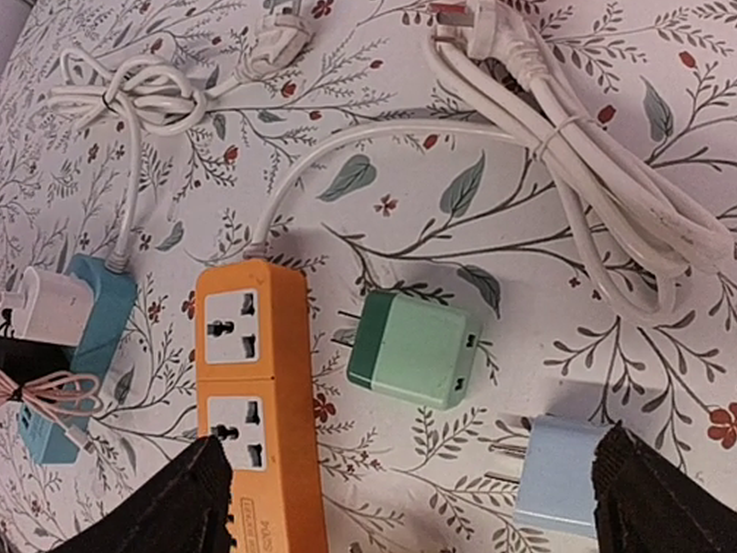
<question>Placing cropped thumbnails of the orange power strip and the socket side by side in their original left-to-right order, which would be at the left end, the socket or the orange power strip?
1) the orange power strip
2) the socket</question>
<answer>2) the socket</answer>
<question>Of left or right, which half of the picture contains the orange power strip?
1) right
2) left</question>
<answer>2) left</answer>
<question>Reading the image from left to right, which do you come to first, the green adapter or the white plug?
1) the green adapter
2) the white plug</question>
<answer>2) the white plug</answer>
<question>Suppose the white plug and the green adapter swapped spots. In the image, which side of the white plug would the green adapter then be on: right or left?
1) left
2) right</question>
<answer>1) left</answer>
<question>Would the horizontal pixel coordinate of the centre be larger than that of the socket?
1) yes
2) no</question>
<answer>1) yes</answer>
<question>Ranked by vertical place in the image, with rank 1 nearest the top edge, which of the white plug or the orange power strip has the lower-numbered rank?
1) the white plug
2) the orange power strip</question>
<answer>1) the white plug</answer>
